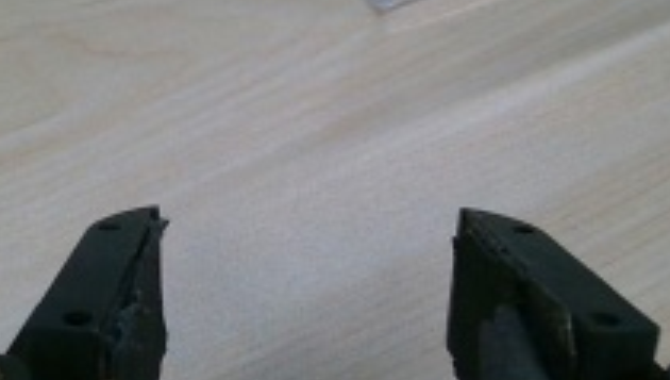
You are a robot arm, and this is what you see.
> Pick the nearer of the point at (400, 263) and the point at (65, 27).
The point at (400, 263)
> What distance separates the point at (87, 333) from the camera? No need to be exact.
7 cm
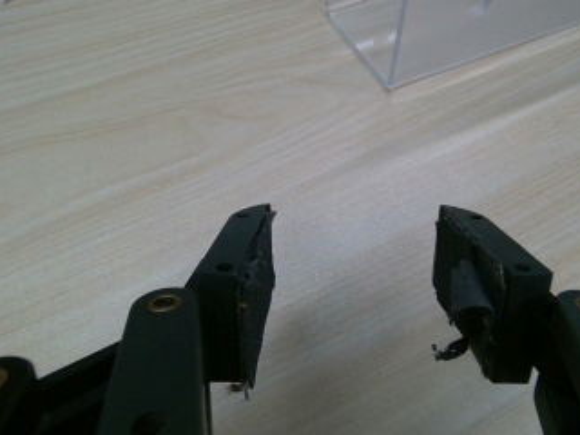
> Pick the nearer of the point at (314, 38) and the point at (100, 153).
The point at (100, 153)
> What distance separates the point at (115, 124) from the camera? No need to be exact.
17 cm
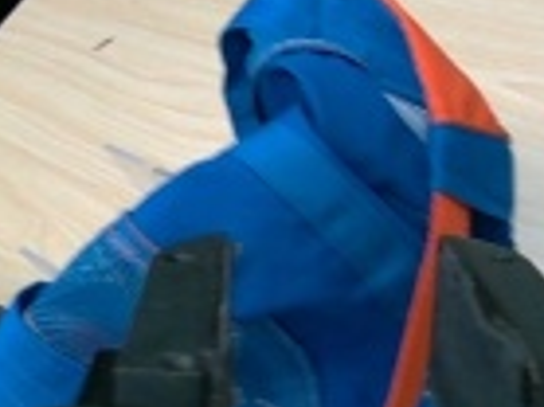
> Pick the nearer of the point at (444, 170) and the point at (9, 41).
The point at (444, 170)
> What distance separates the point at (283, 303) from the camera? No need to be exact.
21 cm
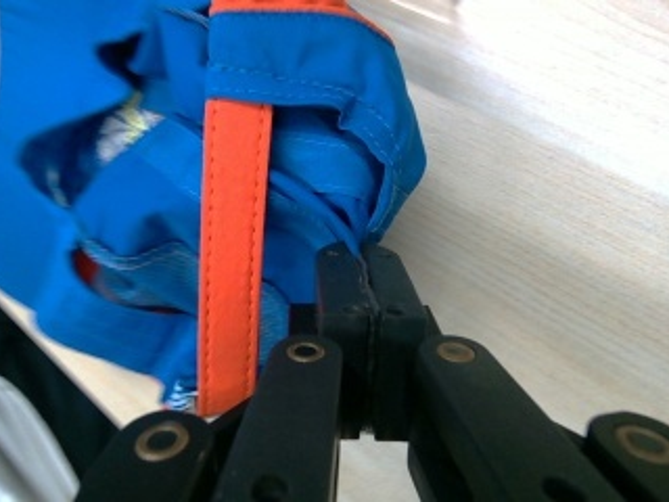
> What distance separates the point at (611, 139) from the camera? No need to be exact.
15 cm
